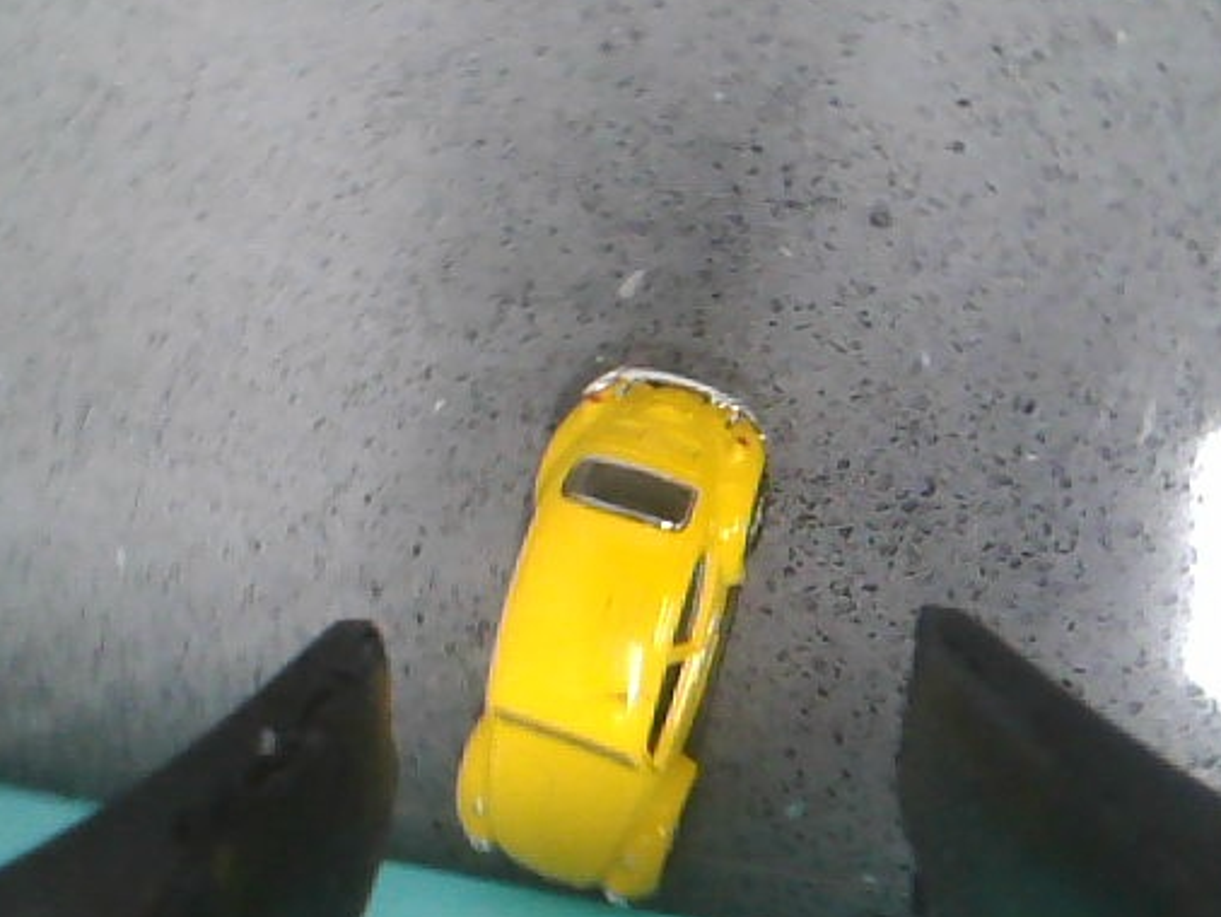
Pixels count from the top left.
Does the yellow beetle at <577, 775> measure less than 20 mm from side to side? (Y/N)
N
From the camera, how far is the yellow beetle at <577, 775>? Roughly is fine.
Close to 23 cm.
